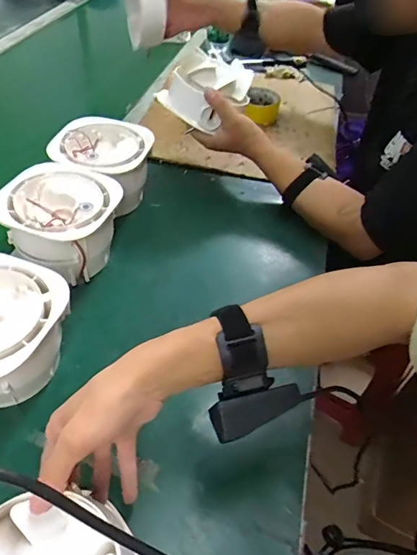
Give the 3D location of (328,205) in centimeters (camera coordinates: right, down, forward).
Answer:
(17.8, -10.7, 63.5)

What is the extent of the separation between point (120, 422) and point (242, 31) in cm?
88.3

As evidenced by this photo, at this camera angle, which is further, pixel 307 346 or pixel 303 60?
pixel 303 60

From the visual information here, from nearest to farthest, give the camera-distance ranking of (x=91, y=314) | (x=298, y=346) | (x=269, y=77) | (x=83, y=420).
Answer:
(x=83, y=420) → (x=298, y=346) → (x=91, y=314) → (x=269, y=77)

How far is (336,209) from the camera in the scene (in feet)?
2.062

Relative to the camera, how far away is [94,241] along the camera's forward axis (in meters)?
0.539

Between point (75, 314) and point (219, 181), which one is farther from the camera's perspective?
point (219, 181)

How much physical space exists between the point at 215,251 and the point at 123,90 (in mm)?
1116

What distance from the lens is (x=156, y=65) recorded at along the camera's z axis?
1374 millimetres

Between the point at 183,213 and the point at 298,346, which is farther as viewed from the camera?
the point at 183,213

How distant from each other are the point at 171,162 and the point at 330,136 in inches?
13.34

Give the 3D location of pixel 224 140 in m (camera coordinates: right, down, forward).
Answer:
(0.025, -0.214, 0.663)

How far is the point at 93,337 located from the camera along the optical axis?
50.9cm

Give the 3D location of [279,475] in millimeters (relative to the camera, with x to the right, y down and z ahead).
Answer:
(71, 198, 431)

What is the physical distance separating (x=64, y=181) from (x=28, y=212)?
7.0 centimetres

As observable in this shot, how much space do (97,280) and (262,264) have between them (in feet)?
0.795

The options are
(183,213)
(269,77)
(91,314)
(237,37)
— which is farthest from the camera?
(269,77)

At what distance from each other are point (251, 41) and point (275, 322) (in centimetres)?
79.0

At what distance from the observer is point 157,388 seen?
32.5 centimetres

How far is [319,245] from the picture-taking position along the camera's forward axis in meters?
0.680

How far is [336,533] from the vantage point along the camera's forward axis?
59.1cm

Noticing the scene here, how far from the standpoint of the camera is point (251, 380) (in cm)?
33.4

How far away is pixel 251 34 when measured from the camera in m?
0.895
